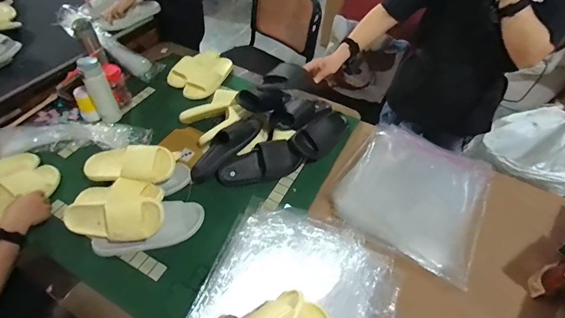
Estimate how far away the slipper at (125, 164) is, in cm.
87.3
